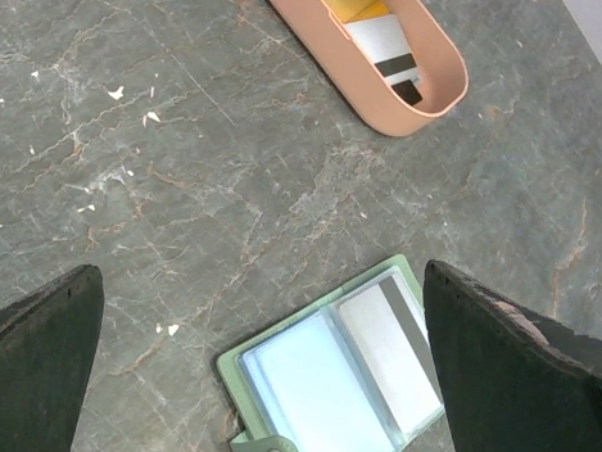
Q: quick q: point (171, 129) farther from cam than point (569, 312)?
A) Yes B) No
A: B) No
Q: Is point (301, 251) in front of point (494, 82), as seen from the camera?
A) No B) Yes
A: B) Yes
Q: Of point (136, 414) and point (467, 126), which sits deeper in the scene?
A) point (136, 414) B) point (467, 126)
A: B) point (467, 126)
